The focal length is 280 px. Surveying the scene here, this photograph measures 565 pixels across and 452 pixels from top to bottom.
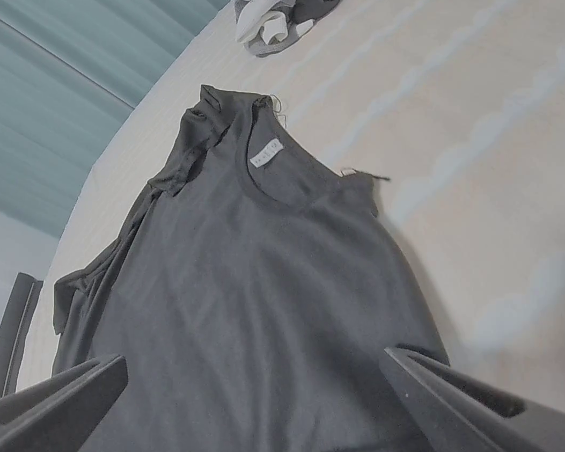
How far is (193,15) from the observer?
1197 millimetres

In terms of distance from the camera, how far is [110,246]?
39.3 cm

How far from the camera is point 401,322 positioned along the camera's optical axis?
11.2 centimetres

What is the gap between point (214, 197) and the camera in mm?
266

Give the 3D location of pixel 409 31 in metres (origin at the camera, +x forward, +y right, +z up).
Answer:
(0.198, 0.113, 0.163)

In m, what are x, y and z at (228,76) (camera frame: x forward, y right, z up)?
(0.419, -0.085, 0.248)

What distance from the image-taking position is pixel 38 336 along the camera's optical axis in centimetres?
58.1

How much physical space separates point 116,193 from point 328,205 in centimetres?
57.9

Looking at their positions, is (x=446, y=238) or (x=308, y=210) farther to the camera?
(x=308, y=210)

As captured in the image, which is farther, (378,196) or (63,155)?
(63,155)

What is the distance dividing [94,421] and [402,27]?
0.32 metres

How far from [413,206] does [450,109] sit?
6.7 centimetres

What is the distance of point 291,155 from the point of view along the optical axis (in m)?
0.22

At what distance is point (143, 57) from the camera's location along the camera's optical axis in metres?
1.29

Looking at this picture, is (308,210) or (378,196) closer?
(378,196)

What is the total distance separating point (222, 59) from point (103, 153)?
1.09 metres

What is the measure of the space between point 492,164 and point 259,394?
170 millimetres

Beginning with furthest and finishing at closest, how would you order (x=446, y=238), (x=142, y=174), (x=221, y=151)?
1. (x=142, y=174)
2. (x=221, y=151)
3. (x=446, y=238)

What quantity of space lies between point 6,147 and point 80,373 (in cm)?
242.4

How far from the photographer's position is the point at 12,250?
175.6cm

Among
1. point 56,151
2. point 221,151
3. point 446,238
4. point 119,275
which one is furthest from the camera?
point 56,151

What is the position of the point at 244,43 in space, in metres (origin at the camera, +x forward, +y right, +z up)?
(0.364, -0.050, 0.272)

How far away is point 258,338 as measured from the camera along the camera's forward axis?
6.27 inches
